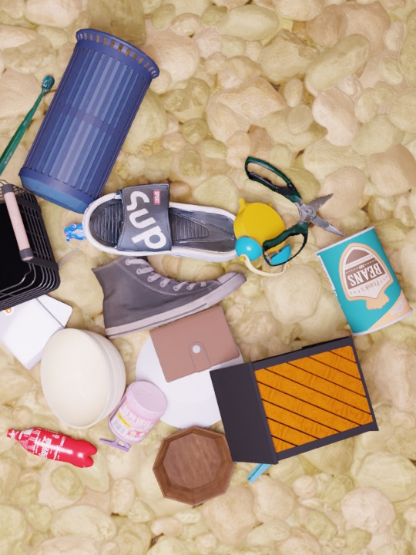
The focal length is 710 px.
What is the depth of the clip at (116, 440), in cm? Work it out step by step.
Edge pixels: (109, 424), (128, 451)
Physical size across the view ≈ 5.3 cm
Size in pixels = sqrt((128 - 109)^2 + (451 - 424)^2) = 33 px
Depth = focal length * physical size / size in pixels = 710 * 5.3 / 33 = 114.0 cm
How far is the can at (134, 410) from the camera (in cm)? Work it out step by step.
Edge pixels: (157, 386), (117, 445)
Physical size across the view ≈ 11.0 cm
Size in pixels = sqrt((157 - 117)^2 + (445 - 386)^2) = 71 px
Depth = focal length * physical size / size in pixels = 710 * 11.0 / 71 = 110.0 cm
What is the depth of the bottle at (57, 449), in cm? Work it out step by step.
Edge pixels: (7, 431), (94, 454)
Physical size across the view ≈ 14.0 cm
Size in pixels = sqrt((94 - 7)^2 + (454 - 431)^2) = 90 px
Depth = focal length * physical size / size in pixels = 710 * 14.0 / 90 = 110.4 cm
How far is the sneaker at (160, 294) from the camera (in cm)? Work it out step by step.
Edge pixels: (102, 311), (245, 276)
Physical size across the view ≈ 22.9 cm
Size in pixels = sqrt((245 - 102)^2 + (311 - 276)^2) = 147 px
Depth = focal length * physical size / size in pixels = 710 * 22.9 / 147 = 110.6 cm
